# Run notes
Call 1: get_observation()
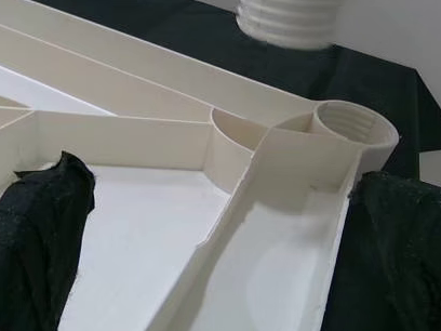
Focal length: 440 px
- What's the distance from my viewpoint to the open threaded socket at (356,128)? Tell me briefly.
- 28.3 cm.
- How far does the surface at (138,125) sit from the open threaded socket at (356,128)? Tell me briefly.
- It's about 13.9 cm.
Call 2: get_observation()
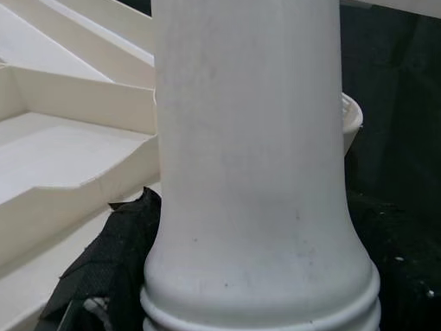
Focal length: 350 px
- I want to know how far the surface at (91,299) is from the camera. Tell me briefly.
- About 5.6 cm from the camera.
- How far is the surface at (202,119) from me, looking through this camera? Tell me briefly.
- That's 6.1 cm.
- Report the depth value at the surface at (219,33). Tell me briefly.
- Around 5.8 cm.
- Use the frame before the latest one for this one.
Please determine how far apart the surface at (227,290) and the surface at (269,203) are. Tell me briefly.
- Around 6.5 cm, point to point.
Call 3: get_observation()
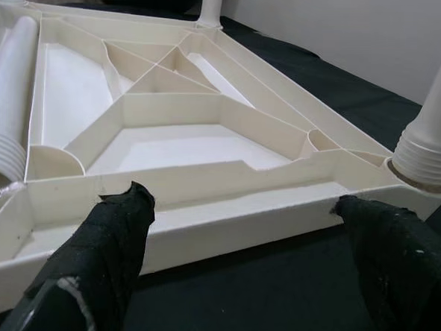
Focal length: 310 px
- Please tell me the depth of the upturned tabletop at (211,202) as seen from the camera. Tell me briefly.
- About 19.9 cm.
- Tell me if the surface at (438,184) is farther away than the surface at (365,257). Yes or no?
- yes
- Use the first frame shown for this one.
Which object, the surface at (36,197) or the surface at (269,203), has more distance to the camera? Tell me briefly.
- The surface at (269,203) is further away.
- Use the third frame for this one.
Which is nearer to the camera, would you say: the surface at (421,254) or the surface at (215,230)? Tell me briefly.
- That's the surface at (421,254).
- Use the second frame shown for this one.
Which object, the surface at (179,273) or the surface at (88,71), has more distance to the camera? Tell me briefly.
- The surface at (88,71) is deeper.
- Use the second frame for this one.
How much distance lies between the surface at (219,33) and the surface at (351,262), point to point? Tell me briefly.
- They're about 4.5 cm apart.
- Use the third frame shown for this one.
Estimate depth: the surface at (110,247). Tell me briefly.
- About 6.9 cm from the camera.
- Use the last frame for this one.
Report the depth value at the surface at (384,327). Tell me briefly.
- I'd say 7.3 cm.
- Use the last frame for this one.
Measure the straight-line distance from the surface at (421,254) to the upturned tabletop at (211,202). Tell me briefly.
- That's roughly 14.4 cm.
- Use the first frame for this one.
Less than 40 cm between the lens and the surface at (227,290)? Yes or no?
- yes
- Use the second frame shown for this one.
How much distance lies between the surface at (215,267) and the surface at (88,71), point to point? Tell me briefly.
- 24.5 cm or so.
